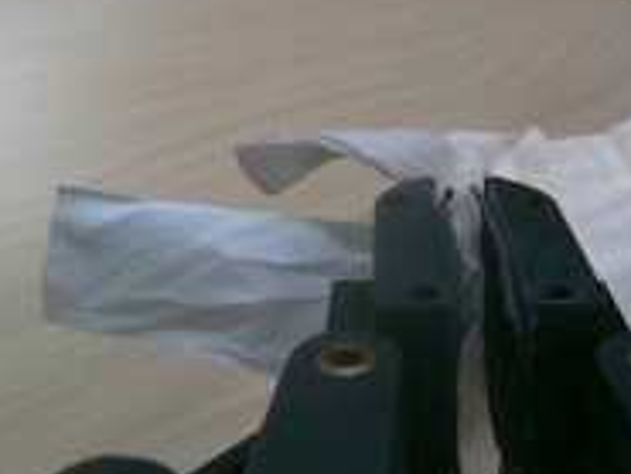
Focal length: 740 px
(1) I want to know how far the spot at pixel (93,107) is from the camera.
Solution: 30.2 centimeters.
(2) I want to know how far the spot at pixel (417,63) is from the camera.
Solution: 39.9 centimeters.
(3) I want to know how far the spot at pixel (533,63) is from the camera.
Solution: 43.8 centimeters.
